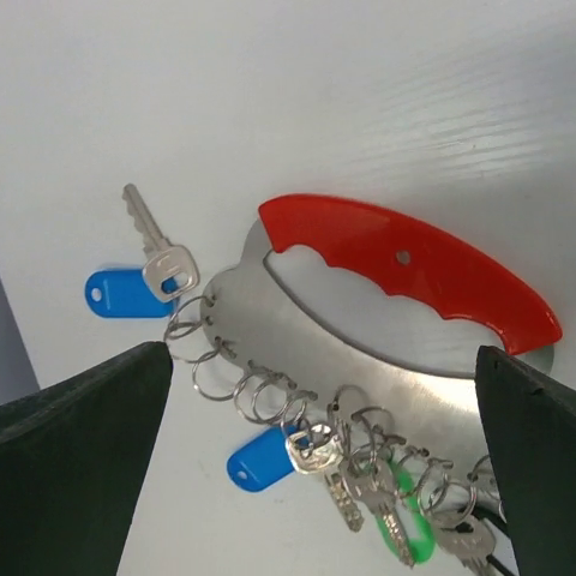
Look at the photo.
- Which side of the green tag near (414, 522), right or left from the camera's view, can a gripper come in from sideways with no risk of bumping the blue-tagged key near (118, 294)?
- right
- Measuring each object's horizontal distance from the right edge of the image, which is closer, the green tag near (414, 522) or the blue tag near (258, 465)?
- the green tag
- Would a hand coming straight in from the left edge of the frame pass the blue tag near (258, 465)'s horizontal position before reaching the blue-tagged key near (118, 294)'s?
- no
